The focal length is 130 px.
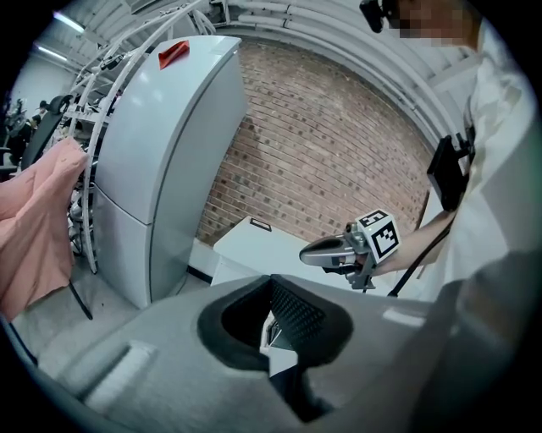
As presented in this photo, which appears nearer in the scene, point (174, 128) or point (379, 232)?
point (379, 232)

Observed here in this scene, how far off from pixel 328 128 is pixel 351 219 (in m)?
0.803

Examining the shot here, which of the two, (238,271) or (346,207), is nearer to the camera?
(238,271)

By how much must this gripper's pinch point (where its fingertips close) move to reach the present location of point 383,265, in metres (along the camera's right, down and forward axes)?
(0.218, 0.051, 0.089)

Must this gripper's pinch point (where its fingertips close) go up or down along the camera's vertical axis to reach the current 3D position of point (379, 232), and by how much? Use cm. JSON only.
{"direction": "up", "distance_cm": 2.4}

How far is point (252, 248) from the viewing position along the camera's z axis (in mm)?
537

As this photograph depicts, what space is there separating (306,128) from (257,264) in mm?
1029

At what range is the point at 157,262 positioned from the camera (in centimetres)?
52.2

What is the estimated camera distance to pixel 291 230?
40.34 inches

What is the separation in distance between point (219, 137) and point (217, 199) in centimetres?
47.6

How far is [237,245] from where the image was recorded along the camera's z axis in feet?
1.613

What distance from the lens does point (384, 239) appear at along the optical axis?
0.575 feet

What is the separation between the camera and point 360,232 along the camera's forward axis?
8.72 inches

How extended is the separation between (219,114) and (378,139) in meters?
1.349

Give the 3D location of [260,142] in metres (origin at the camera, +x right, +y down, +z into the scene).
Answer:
(-0.083, -0.554, 0.903)

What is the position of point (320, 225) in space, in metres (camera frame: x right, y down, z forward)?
(0.409, 0.090, 1.020)

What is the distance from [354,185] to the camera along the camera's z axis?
0.968 metres

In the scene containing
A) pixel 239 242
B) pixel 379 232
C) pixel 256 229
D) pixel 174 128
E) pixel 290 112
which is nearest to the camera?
pixel 379 232

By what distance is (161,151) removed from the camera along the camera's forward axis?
1.091 feet

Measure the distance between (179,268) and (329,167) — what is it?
1.446m

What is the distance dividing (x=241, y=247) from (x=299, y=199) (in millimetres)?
643

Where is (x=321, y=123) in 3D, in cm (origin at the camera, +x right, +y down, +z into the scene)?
(41.0, -75.1, 87.6)

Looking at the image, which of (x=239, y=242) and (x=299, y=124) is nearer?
(x=239, y=242)

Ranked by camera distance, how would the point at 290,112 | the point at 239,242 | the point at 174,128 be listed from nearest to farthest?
the point at 174,128 < the point at 239,242 < the point at 290,112

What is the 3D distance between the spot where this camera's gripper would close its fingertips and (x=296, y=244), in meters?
0.776

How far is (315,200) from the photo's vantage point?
98.5cm

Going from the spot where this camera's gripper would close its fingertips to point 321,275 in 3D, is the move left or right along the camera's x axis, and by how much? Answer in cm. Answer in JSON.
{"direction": "right", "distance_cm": 23.7}
